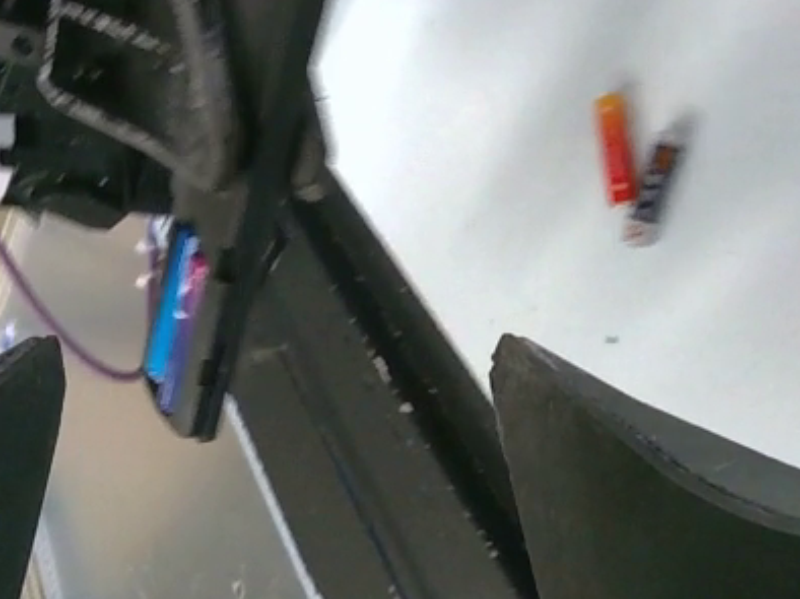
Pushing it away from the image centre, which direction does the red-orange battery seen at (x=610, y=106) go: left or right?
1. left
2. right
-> 2. right
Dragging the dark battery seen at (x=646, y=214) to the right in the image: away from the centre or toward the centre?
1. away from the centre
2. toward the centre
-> 1. away from the centre
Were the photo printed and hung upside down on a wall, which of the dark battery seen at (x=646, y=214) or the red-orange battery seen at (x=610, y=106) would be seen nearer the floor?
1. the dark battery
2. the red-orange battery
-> 2. the red-orange battery
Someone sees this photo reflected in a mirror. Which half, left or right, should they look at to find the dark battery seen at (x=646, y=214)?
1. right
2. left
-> 2. left
